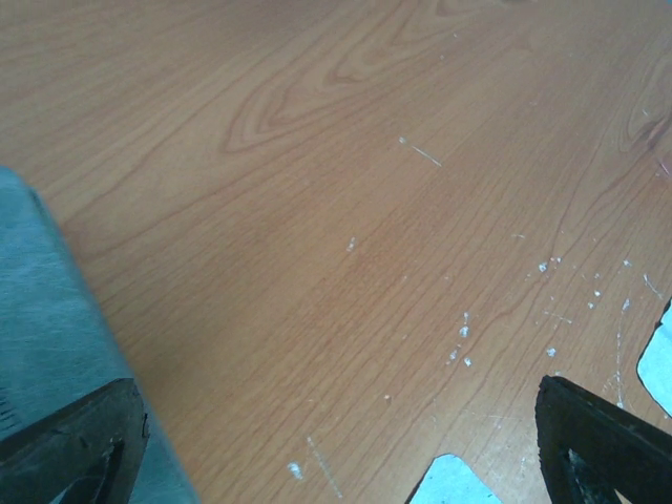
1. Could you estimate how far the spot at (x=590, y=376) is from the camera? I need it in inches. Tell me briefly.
From where the picture was taken, the spot at (x=590, y=376) is about 9.6 in away.
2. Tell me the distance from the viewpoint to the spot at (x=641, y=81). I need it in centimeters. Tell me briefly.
The camera sees the spot at (x=641, y=81) at a depth of 40.6 cm.
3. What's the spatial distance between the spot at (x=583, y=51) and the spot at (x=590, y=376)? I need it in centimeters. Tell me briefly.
From the spot at (x=583, y=51) to the spot at (x=590, y=376) it is 32.2 cm.
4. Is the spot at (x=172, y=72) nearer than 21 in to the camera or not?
Yes.
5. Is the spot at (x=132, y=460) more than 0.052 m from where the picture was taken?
Yes.
